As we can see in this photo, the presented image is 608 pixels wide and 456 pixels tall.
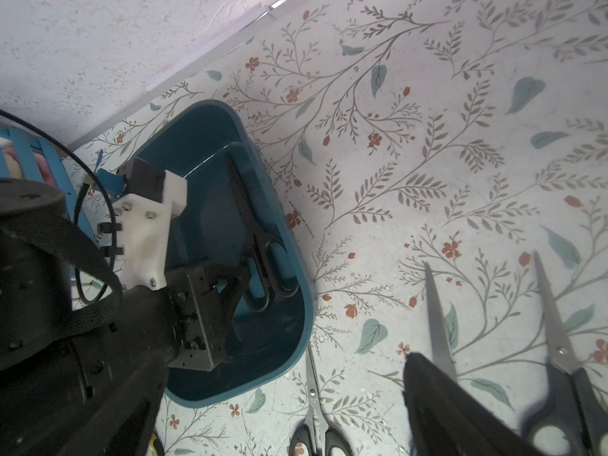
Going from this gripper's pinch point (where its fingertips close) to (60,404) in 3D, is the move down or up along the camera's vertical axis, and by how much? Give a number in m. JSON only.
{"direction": "down", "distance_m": 0.032}

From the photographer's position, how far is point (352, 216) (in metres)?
0.253

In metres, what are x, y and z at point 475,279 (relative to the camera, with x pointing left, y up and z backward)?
(-0.135, -0.038, -0.218)

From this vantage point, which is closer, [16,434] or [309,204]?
[16,434]

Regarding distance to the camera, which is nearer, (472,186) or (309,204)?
(472,186)

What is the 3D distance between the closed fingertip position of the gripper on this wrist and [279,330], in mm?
171

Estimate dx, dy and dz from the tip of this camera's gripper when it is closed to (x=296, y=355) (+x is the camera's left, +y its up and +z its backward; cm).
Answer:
(-0.2, -3.9, -9.5)

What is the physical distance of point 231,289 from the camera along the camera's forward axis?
0.796ft

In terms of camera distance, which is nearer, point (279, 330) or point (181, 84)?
point (279, 330)

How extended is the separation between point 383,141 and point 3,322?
279mm

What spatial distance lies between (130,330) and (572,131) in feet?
1.126

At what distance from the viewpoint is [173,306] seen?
0.600 feet

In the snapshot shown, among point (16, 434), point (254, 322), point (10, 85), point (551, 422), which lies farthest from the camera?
point (10, 85)

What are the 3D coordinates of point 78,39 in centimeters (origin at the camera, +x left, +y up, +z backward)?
(30.3, 23.4, -30.9)

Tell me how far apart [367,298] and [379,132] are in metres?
0.148

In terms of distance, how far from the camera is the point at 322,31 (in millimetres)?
291

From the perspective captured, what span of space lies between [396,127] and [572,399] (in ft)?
0.743

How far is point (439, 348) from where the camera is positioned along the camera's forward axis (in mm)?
217

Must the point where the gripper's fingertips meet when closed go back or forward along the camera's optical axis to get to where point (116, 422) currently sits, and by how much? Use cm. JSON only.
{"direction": "back", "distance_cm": 2.7}

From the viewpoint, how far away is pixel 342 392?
23.5 cm

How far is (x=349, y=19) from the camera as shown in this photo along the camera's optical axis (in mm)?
282

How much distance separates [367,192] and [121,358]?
0.226m

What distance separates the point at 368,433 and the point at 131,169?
0.907 feet

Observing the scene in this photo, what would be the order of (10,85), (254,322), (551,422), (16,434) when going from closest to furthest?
(16,434)
(551,422)
(254,322)
(10,85)

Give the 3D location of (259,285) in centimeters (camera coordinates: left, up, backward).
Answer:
(5.0, -5.8, -27.3)

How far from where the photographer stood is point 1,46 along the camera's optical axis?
287mm

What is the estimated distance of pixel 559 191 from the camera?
0.689ft
